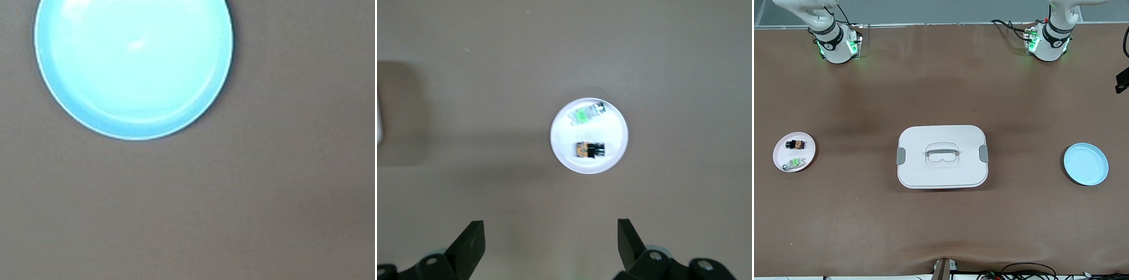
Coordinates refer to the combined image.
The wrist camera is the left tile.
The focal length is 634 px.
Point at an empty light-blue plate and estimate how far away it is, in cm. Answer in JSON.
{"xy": [136, 38], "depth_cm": 59.3}
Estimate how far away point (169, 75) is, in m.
0.599
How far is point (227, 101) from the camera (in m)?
0.608
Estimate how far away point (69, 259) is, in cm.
65.3
